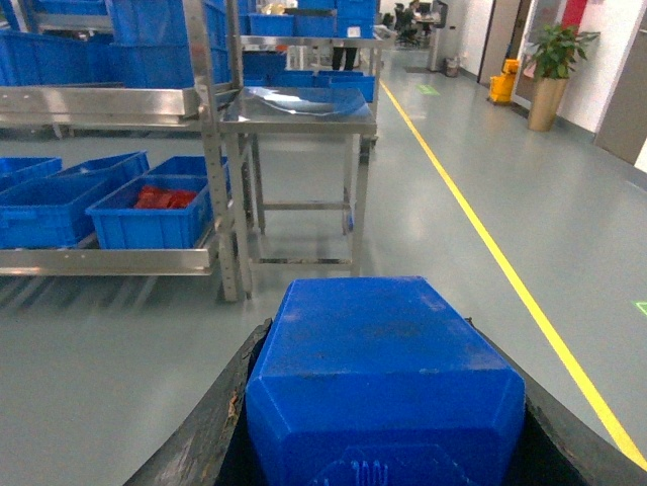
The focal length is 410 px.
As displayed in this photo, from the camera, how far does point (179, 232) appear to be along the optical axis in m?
1.450

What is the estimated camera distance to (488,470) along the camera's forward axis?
68 millimetres

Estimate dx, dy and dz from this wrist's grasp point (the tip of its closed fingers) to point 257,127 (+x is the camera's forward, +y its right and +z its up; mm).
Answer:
(1301, -266, 457)

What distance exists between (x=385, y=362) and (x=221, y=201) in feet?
4.972

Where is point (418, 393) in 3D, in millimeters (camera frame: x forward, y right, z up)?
(64, 13, -22)

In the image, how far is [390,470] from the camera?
0.062m

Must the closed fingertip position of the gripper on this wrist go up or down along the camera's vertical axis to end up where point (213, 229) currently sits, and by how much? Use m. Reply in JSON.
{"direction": "up", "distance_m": 0.119}

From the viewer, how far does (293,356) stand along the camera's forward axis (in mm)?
72

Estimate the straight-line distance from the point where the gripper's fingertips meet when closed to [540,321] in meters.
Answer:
1.899

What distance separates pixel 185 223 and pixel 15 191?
2.665 feet

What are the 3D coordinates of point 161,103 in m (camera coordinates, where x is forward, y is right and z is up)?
(1.183, -0.497, 0.435)

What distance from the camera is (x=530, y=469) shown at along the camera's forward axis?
2.36 inches

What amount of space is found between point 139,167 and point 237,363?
7.633ft

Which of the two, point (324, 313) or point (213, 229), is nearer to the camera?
point (324, 313)

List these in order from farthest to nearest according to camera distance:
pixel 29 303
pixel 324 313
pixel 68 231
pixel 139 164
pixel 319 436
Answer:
pixel 139 164
pixel 29 303
pixel 68 231
pixel 324 313
pixel 319 436

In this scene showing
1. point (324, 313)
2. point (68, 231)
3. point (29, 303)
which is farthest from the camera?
point (29, 303)

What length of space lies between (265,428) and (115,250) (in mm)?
1579

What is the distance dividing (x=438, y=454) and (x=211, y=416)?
3.9cm

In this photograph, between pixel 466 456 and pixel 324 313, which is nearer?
pixel 466 456

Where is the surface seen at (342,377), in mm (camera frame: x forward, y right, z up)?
(66, 2, -20)

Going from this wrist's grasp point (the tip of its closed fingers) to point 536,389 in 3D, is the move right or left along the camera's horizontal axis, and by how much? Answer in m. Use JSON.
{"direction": "right", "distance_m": 0.029}

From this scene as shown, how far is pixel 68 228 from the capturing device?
1480 millimetres

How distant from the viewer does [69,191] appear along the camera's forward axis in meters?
1.809

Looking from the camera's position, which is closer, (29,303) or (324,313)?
(324,313)

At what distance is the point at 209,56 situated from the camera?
1266 millimetres

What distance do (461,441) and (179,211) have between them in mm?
1460

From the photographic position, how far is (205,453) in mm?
62
